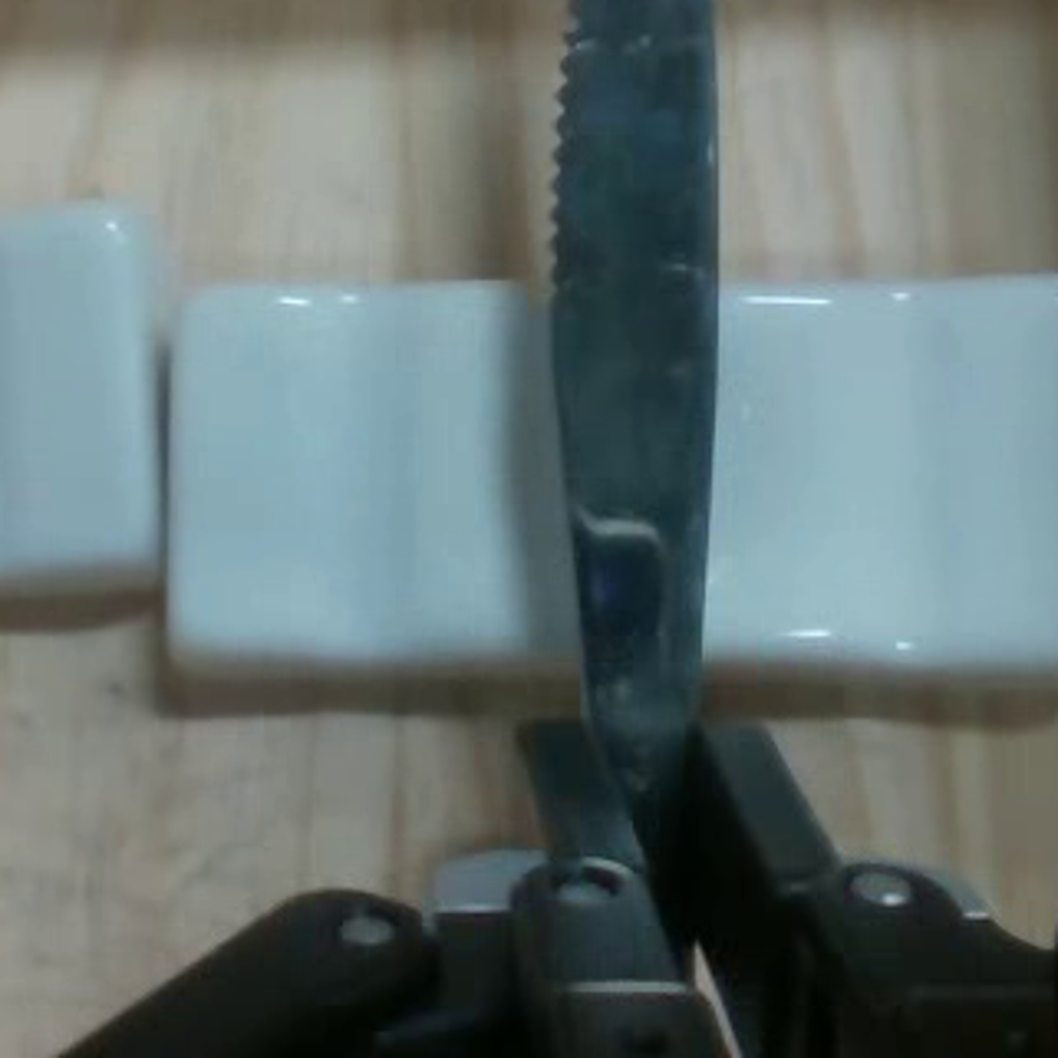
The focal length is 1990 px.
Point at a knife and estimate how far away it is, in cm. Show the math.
Pixel: (634, 229)
Opposite edges: (555, 255), (713, 255)
Size in pixels = 713 - 555 = 158 px
True size ~ 1.4 cm
Depth = focal length * true size / size in pixels = 1990 * 1.4 / 158 = 17.6 cm
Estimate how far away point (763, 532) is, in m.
0.224
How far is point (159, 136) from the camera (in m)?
0.261
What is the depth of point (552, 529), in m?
0.225
